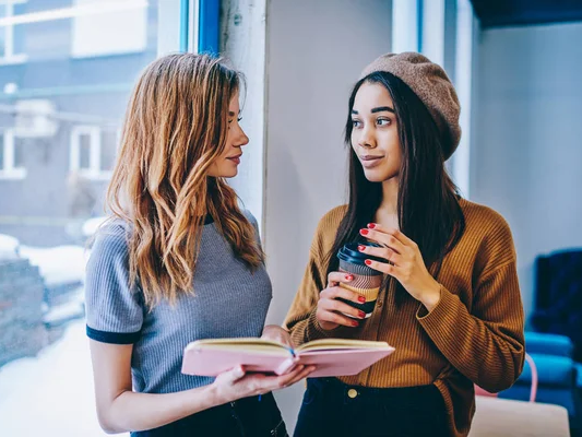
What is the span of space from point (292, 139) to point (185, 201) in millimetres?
672

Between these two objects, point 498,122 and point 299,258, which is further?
point 498,122

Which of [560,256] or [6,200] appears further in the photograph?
[560,256]

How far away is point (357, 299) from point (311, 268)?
33cm

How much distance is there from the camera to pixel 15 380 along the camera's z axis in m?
1.29

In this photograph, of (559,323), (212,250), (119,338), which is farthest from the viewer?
(559,323)

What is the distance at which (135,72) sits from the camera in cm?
165

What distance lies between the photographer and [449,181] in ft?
4.43

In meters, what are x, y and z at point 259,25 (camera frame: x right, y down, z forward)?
(-0.09, -0.53, 1.52)

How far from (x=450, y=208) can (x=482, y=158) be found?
373cm

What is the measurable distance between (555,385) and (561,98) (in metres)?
2.57

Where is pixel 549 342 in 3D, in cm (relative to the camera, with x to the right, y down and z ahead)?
(160, 77, 343)

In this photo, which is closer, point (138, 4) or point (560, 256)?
point (138, 4)

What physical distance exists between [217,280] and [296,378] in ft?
1.05

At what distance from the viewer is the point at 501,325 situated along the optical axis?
121 cm

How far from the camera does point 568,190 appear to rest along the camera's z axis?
15.0 ft

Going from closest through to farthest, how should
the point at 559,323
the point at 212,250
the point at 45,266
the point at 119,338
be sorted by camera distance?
1. the point at 119,338
2. the point at 212,250
3. the point at 45,266
4. the point at 559,323

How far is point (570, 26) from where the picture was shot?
4.54 meters

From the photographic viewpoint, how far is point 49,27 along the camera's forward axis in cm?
138

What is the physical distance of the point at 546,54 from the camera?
15.1ft

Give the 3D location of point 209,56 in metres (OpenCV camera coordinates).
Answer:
(-0.17, -0.33, 1.13)

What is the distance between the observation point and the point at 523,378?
9.92ft

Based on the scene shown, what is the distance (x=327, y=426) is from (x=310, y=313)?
27cm
